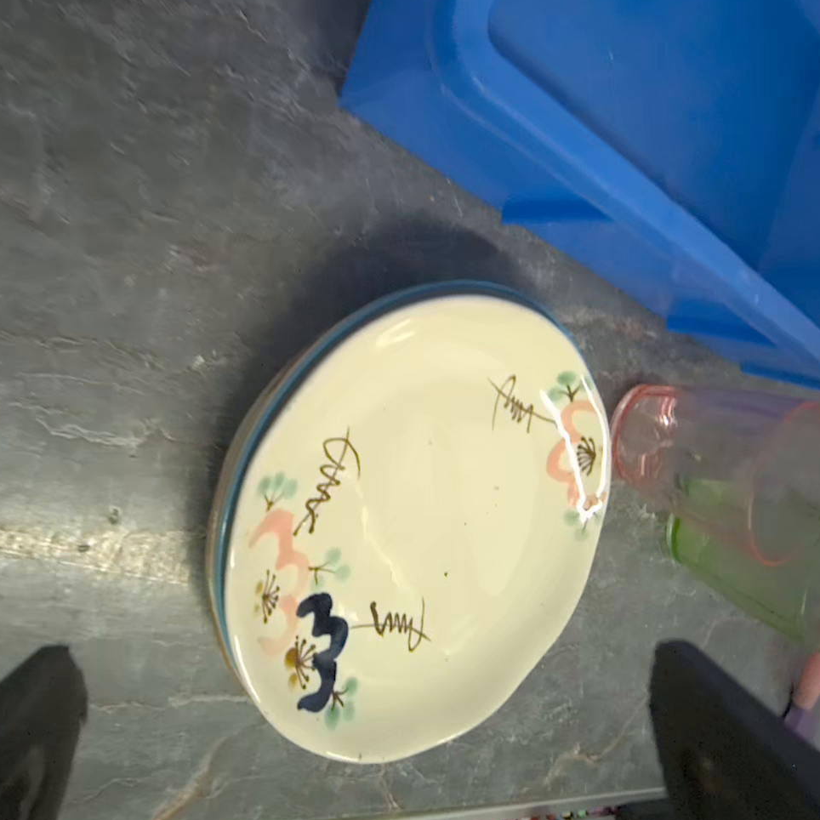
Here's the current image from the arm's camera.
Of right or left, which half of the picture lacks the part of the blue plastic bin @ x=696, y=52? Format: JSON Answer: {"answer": "left"}
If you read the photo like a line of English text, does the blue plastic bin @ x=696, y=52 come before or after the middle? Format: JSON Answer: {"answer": "after"}
